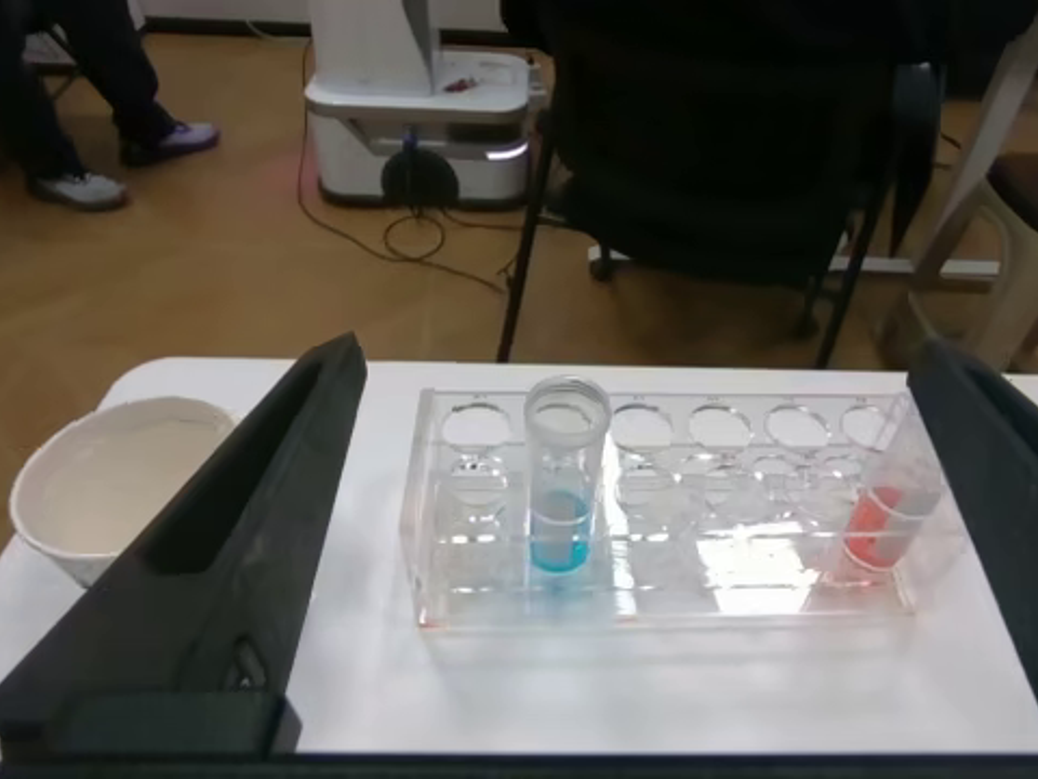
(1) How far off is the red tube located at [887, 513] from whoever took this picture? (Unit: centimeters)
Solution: 29.2 cm
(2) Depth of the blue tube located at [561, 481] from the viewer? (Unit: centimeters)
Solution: 25.9 cm
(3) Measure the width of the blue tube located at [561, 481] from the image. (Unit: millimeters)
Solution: 27 mm
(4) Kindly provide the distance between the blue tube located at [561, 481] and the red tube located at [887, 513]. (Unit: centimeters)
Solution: 14.1 cm
